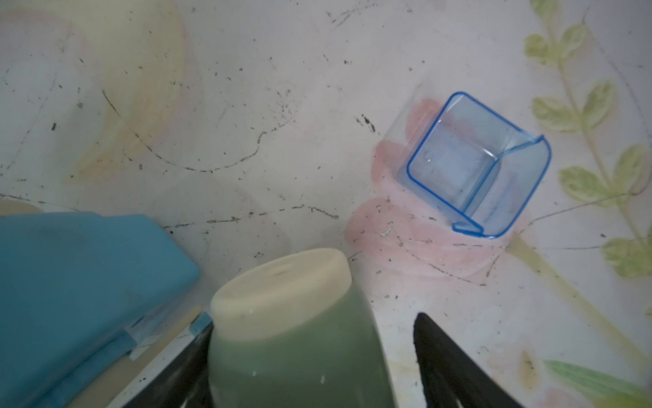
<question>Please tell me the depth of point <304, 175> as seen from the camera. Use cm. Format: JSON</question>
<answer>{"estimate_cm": 14.2}</answer>
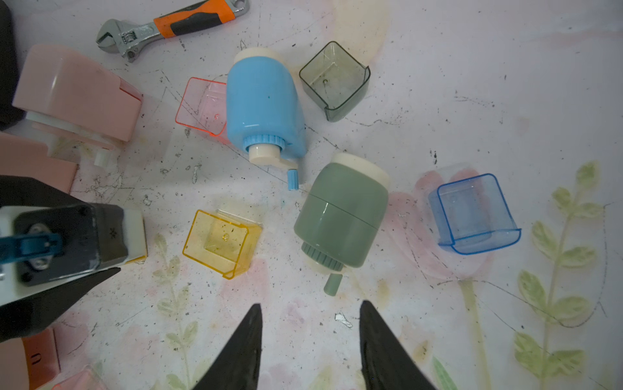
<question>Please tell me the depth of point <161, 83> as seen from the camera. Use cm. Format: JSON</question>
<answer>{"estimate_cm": 27.5}</answer>
